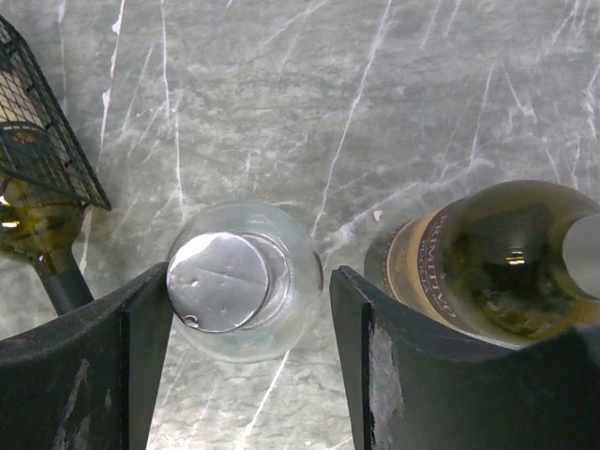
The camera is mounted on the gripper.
(1) what depth is the spot at pixel (281, 415) at
Reply in plain English.
Solution: Somewhere near 13.5 inches.
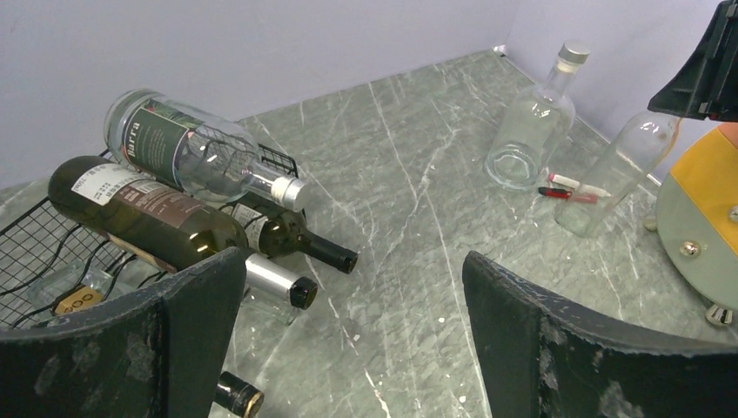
(2) what depth is the spot at pixel (608, 125) at
Reply in plain English.
Solution: Somewhere near 29.6 inches.
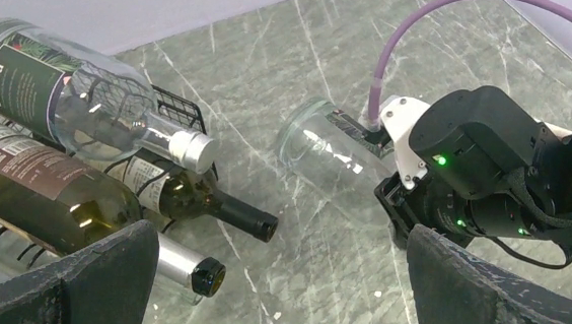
(3) what depth is the spot at pixel (37, 277) at
Reply in plain English.
Solution: Somewhere near 3.7 inches.
